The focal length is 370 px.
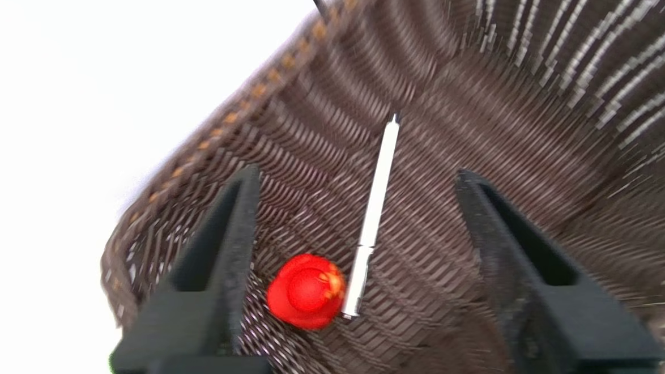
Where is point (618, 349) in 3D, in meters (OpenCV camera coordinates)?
(0.053, 0.030, 0.067)

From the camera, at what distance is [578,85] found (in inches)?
8.32

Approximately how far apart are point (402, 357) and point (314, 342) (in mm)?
60

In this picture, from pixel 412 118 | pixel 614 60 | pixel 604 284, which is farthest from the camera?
pixel 412 118

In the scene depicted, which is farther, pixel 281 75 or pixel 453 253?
pixel 453 253

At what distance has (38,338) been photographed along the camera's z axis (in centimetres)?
25.0

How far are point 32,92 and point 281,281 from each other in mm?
154

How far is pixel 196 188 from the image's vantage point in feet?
0.659

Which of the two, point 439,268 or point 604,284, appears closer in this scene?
point 604,284

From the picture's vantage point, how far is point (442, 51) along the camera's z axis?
0.245m

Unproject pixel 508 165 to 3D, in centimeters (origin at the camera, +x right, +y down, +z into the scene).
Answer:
(11.3, -1.4, 23.4)

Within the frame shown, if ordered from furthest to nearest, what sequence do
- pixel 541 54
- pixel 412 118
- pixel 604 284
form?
pixel 412 118 → pixel 541 54 → pixel 604 284

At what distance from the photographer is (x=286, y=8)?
167mm

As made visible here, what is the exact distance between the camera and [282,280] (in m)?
0.226

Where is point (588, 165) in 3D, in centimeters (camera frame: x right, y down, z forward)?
(15.4, -1.3, 21.8)

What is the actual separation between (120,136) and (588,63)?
0.240m

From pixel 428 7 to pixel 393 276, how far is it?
6.55 inches

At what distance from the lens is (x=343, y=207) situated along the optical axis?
26.3 centimetres

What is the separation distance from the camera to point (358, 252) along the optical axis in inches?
9.87

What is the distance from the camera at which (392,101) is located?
0.251 meters

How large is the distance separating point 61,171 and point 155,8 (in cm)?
8.5

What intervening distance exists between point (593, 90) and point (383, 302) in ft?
0.583
